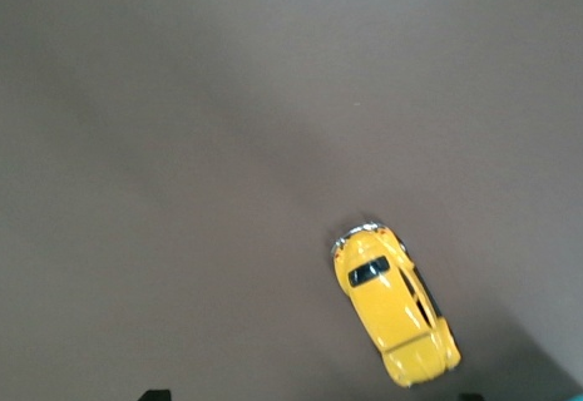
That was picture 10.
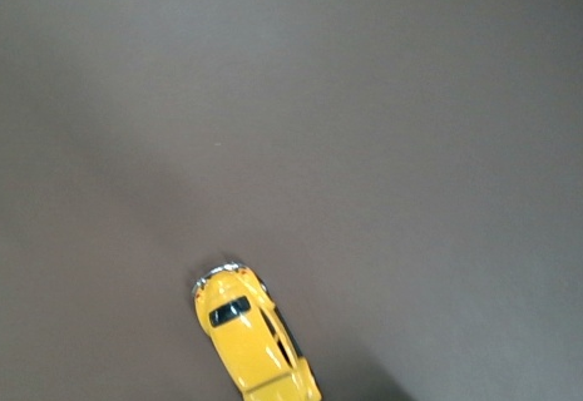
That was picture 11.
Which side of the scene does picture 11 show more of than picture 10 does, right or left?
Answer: right
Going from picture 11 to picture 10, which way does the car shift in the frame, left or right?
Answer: right
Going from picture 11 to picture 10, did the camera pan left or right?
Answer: left
